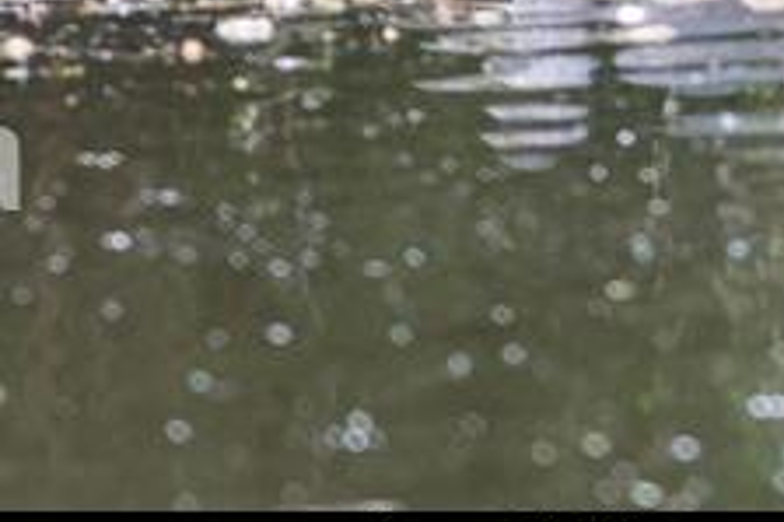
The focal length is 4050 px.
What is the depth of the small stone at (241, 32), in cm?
588.7
